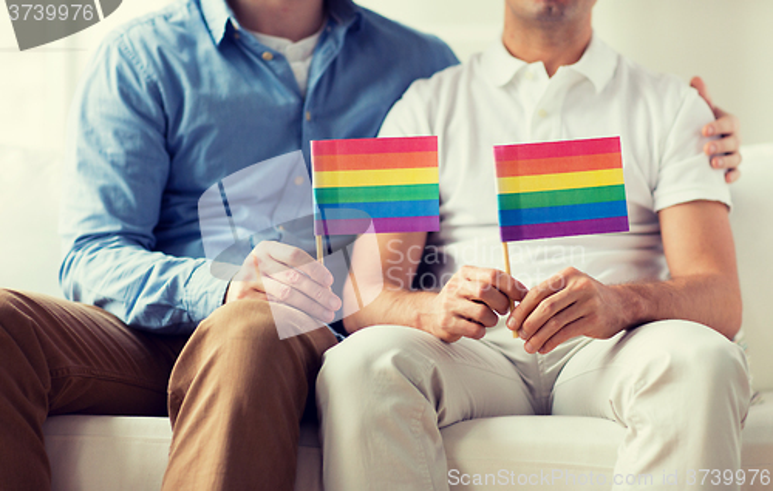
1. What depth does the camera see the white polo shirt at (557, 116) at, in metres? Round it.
~1.28 m
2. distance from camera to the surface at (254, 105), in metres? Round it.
~1.28 m
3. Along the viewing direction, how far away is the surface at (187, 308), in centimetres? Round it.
~114 cm
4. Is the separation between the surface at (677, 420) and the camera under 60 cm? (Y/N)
N
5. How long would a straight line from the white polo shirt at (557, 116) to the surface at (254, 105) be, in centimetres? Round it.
~38 cm
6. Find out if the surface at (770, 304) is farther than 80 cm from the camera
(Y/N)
Y
